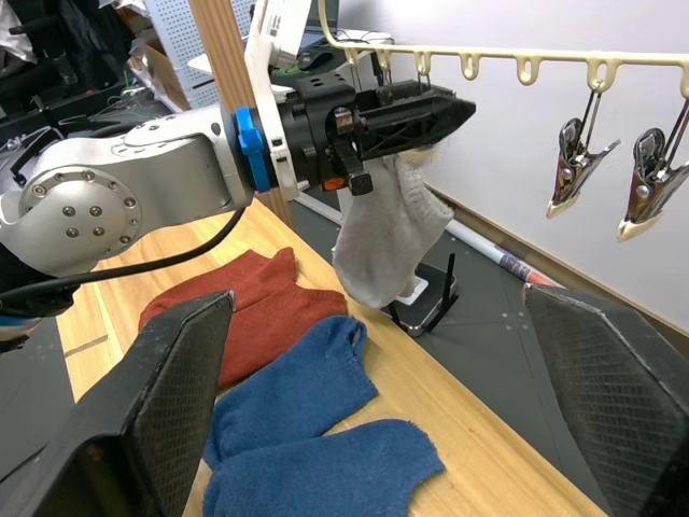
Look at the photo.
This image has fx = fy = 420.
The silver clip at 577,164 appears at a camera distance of 209mm.
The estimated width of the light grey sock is 72mm.
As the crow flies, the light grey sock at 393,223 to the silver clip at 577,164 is 154mm.
